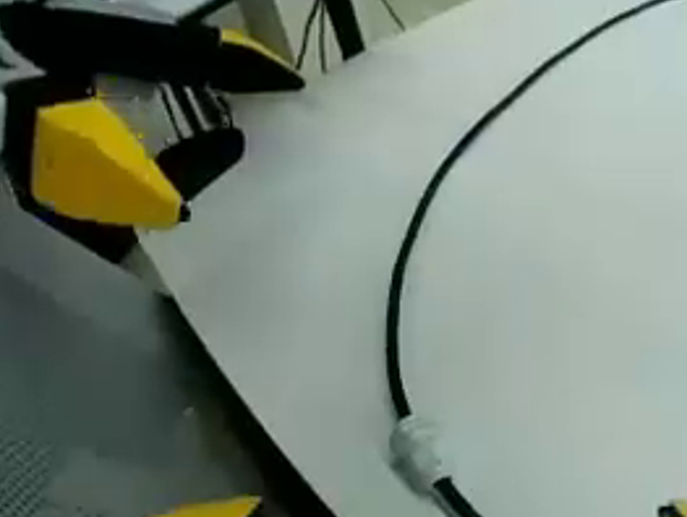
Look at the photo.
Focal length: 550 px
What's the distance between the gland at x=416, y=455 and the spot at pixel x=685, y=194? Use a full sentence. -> The Euclidean distance from the gland at x=416, y=455 to the spot at pixel x=685, y=194 measures 0.229 m.
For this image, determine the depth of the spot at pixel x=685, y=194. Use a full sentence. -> Measured from the camera, the spot at pixel x=685, y=194 is 0.290 m away.
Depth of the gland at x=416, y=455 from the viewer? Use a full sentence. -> Seen from the camera, the gland at x=416, y=455 lies at a depth of 0.223 m.
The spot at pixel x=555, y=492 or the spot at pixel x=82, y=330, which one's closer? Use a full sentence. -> In the comparison between the spot at pixel x=82, y=330 and the spot at pixel x=555, y=492, the closer to the camera is the spot at pixel x=555, y=492.
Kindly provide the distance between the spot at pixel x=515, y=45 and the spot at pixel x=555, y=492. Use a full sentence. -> The spot at pixel x=515, y=45 and the spot at pixel x=555, y=492 are 0.439 m apart.
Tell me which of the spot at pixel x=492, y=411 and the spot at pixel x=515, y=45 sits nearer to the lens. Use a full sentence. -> Of the two, the spot at pixel x=492, y=411 and the spot at pixel x=515, y=45, the one nearest the camera is the spot at pixel x=492, y=411.
